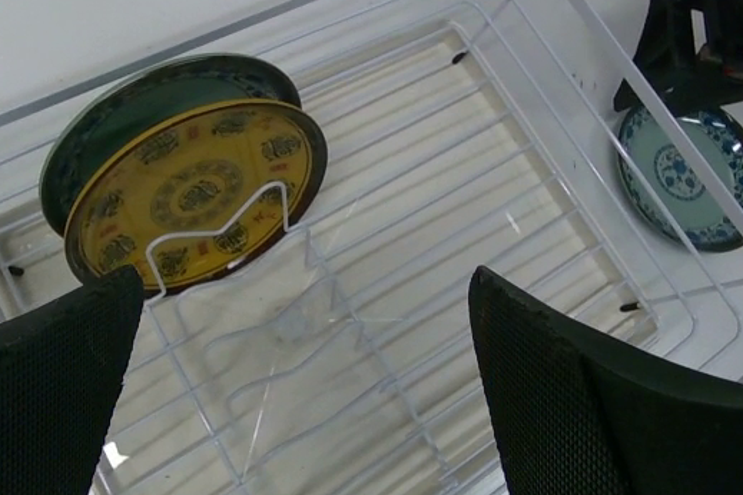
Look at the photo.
Q1. Picture the gripper moving 240 mm forward the way it points: would its fingertips end up short of the yellow plate at x=182, y=178? Reply YES or NO.
A1. NO

Q2. To line up with the yellow plate at x=182, y=178, should the gripper head left or head right?
A2. left

Q3. which direction does the teal plate at x=178, y=86 have to move sideways to be centered in the pic?
A3. right

Q4. fingertips past the teal plate at x=178, y=86 after moving the gripper 74 mm forward? Reply YES or NO.
A4. NO

